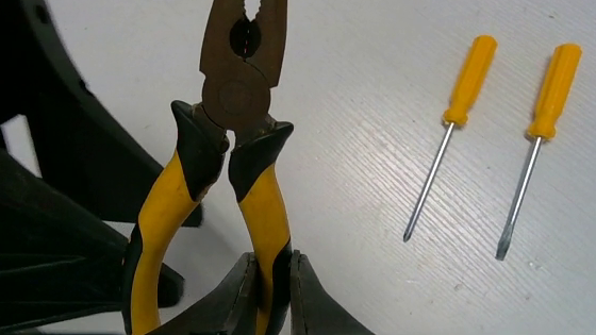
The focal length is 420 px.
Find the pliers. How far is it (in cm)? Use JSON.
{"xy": [243, 49], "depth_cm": 11.0}
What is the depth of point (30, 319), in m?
0.147
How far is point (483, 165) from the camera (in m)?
0.309
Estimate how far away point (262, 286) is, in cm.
13.4
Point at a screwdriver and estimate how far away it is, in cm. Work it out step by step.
Location: (475, 70)
Edges: (404, 241), (488, 36)
Apparent size = sqrt((488 - 404)**2 + (241 - 36)**2) = 222 px
True size ~ 16.3 cm
Depth = focal length * true size / apparent size = 420 * 16.3 / 222 = 30.8 cm
